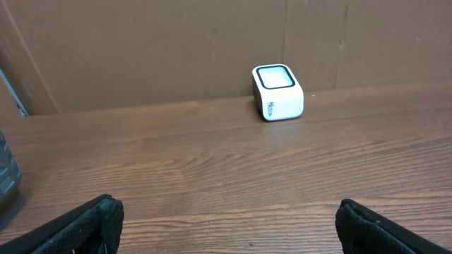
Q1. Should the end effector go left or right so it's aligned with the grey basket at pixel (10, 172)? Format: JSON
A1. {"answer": "left"}

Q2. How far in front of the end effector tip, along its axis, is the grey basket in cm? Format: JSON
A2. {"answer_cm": 17.5}

